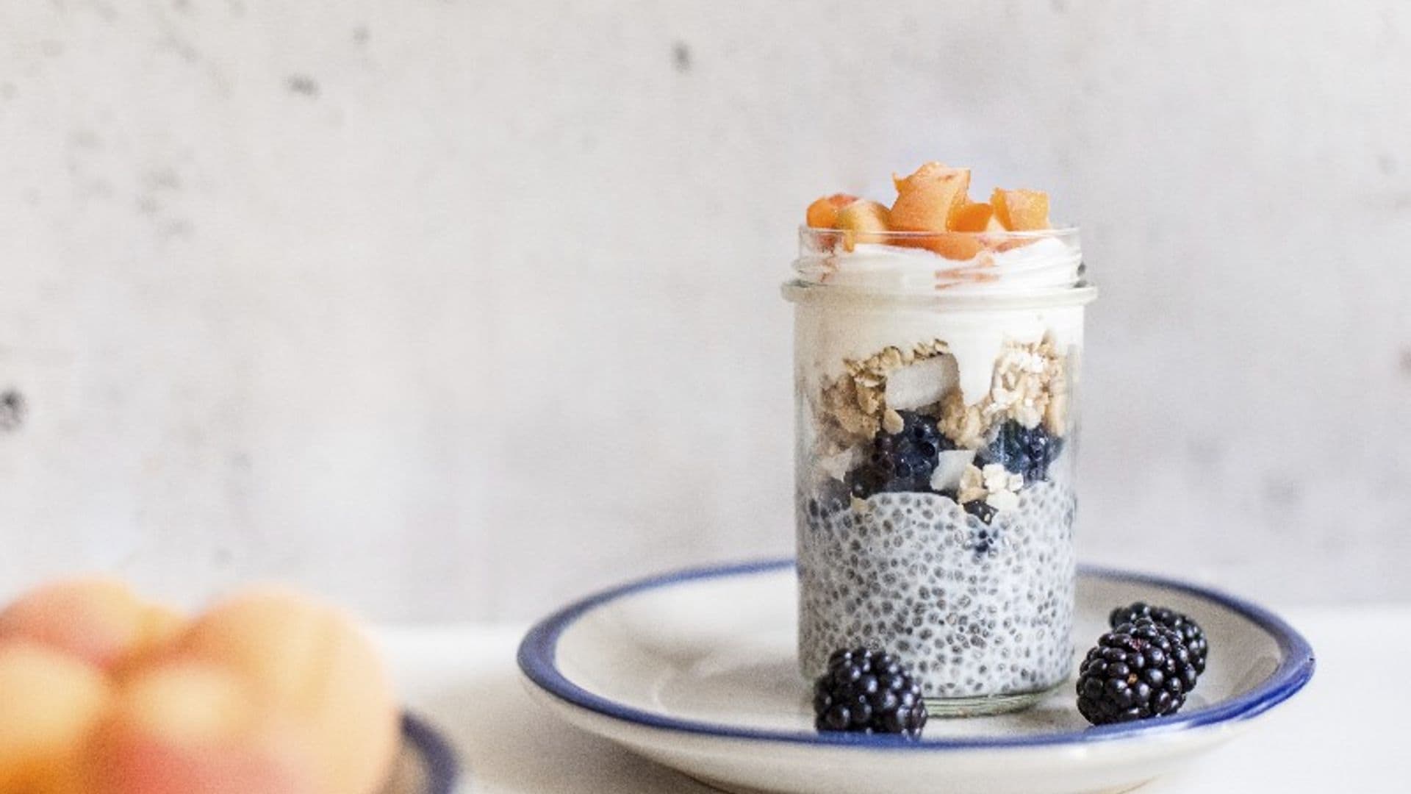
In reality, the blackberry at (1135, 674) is 22 mm wide.
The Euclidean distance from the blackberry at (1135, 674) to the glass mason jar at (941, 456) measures 68 mm.
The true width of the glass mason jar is 67 mm.
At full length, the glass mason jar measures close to 116 mm.
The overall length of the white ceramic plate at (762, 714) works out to 187 mm.
